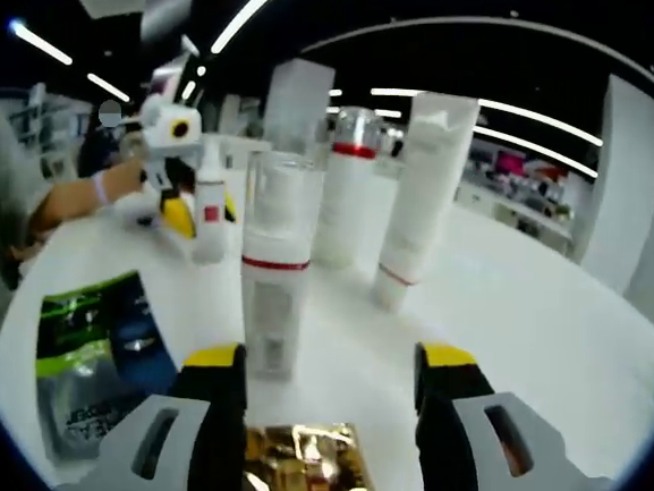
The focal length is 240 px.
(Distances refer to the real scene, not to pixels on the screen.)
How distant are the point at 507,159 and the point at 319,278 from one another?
4.792 m

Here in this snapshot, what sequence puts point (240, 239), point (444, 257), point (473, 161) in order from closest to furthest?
point (240, 239) < point (444, 257) < point (473, 161)

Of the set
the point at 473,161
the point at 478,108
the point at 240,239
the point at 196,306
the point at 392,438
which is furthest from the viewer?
the point at 473,161

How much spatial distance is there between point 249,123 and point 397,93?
3094 mm

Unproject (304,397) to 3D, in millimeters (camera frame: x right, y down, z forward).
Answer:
(-13, 87, 118)

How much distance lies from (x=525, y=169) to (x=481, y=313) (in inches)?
183.49

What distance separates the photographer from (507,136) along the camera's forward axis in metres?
3.247

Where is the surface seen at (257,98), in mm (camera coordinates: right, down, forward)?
(-1420, -2978, 4080)

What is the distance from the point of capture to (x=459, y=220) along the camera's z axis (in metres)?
0.579

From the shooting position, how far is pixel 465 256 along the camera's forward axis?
34.9cm

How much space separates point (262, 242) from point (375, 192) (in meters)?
0.652

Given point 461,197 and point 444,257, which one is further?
point 461,197

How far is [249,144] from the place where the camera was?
2009 millimetres

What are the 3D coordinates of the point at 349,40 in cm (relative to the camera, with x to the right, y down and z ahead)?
(35.2, -340.4, 290.4)

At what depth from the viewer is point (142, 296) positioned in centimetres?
15.4

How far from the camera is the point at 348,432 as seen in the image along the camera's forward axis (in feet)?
0.328

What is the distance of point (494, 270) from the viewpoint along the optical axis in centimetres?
31.9

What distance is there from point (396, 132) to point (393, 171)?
7.859 ft

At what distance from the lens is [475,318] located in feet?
0.672

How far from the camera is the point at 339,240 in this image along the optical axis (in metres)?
0.245

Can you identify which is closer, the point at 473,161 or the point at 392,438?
the point at 392,438

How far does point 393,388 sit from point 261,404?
82mm

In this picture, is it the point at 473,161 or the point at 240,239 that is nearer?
the point at 240,239
